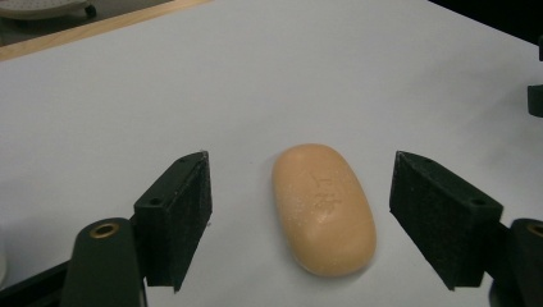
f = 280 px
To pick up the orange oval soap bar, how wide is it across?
About 5 cm across.

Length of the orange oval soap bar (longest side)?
around 9 cm

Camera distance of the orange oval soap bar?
Estimated at 17 cm.

